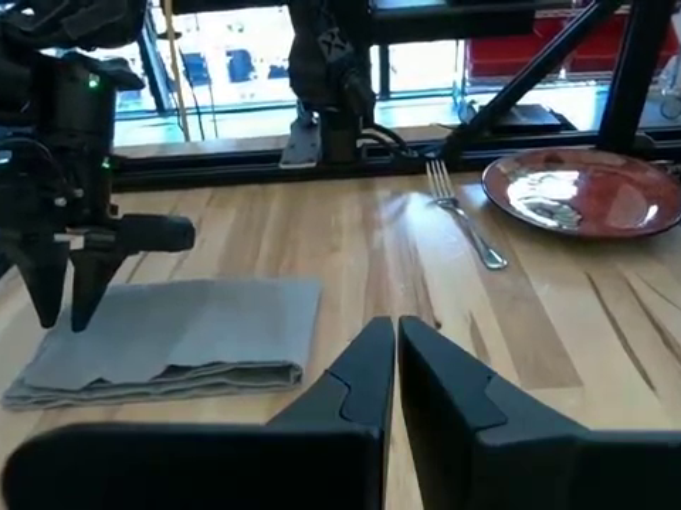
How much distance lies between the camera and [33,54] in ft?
1.067

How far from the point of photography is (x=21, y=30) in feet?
1.037

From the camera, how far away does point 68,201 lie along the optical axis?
33.6cm

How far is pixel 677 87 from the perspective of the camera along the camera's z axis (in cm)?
263.4

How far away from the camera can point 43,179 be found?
0.326 meters

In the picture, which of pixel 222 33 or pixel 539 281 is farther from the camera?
pixel 222 33

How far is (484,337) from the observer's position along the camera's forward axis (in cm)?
38.3

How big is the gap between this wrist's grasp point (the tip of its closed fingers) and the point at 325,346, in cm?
28.4

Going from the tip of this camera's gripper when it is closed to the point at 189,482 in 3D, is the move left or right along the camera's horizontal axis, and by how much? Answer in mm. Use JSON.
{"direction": "left", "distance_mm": 25}

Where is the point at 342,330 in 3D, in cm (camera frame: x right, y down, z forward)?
(0.2, 6.6, 40.0)

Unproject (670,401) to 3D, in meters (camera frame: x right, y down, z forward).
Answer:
(0.238, 0.106, 0.320)

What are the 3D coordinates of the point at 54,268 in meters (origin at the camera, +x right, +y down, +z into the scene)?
(-0.229, 0.011, 0.373)

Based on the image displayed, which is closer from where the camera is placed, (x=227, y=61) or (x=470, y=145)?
(x=470, y=145)

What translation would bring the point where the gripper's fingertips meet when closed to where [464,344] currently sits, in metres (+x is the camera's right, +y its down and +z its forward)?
(0.089, 0.055, 0.268)

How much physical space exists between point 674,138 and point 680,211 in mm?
260

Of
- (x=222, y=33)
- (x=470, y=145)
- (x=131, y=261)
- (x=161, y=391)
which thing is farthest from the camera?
(x=222, y=33)

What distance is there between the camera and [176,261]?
1.656 feet

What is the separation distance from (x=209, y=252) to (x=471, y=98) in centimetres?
268.7

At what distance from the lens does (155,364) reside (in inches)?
14.92

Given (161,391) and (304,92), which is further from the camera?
(304,92)

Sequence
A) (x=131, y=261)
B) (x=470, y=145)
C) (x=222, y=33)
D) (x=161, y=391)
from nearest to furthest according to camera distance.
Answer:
(x=161, y=391) → (x=131, y=261) → (x=470, y=145) → (x=222, y=33)

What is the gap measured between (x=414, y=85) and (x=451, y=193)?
8.744 feet

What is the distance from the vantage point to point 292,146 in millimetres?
687

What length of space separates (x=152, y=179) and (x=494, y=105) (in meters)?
0.484

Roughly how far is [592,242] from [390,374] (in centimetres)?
48.4

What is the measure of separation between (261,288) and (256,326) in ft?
0.183

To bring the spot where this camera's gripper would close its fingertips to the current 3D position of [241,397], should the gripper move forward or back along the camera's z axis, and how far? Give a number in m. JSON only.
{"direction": "forward", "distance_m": 0.240}
